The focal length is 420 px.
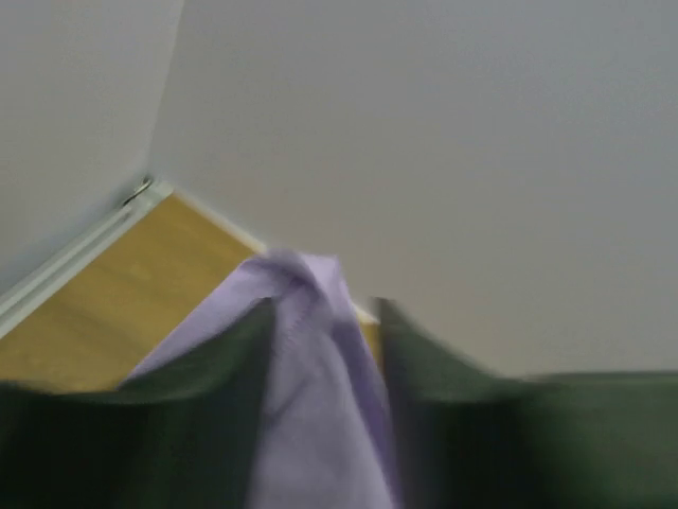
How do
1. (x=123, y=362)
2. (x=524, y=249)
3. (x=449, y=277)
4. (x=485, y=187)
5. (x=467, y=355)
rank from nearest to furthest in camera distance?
(x=123, y=362) → (x=467, y=355) → (x=485, y=187) → (x=524, y=249) → (x=449, y=277)

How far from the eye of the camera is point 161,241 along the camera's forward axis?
583 mm

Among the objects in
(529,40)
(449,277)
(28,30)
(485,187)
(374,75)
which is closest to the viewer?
(28,30)

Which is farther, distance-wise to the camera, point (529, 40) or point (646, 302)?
point (646, 302)

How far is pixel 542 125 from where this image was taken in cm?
42.5

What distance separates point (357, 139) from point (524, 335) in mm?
392

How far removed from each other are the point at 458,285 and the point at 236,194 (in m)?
0.365

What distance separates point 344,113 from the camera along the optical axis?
495mm

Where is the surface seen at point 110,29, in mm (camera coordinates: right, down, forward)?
(-220, -220, 390)

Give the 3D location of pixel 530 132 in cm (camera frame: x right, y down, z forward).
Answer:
(19.9, -13.6, 43.5)

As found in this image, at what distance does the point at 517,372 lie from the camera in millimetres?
87

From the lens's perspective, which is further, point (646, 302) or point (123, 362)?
point (646, 302)

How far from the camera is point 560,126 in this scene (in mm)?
420

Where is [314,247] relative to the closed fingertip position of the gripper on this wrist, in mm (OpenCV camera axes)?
(-39, -37, 515)

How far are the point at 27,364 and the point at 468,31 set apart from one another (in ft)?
1.821

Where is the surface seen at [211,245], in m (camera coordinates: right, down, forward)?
(-0.196, -0.023, 0.622)

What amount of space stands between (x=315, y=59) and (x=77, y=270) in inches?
14.93

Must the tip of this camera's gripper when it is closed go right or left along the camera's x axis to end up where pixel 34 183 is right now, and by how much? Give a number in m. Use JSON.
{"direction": "left", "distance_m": 0.316}

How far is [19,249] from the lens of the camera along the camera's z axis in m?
0.466

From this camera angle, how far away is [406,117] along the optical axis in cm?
47.1

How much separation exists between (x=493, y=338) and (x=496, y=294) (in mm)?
533

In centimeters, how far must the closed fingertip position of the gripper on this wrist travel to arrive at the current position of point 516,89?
36.9

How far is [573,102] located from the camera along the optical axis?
40.1 cm

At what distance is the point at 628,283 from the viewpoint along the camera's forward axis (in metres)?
0.513

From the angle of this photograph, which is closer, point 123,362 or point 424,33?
point 123,362

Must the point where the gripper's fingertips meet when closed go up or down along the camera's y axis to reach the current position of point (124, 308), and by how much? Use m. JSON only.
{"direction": "down", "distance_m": 0.042}
